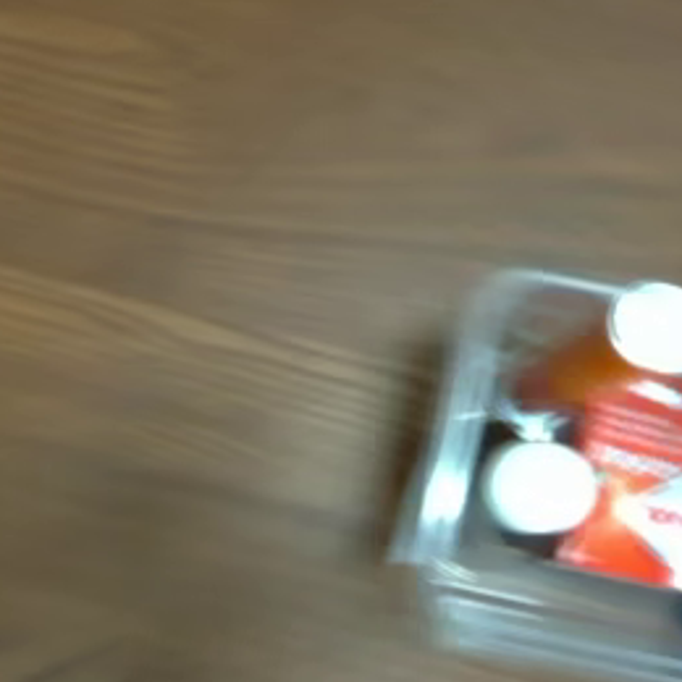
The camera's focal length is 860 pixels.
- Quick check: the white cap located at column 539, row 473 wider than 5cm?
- No.
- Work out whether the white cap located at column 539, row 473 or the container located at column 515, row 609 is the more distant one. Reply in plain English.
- As for the white cap located at column 539, row 473 and the container located at column 515, row 609, the farther away is the container.
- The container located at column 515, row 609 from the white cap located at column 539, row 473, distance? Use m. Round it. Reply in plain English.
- The container located at column 515, row 609 and the white cap located at column 539, row 473 sit about 0.13m from each other.
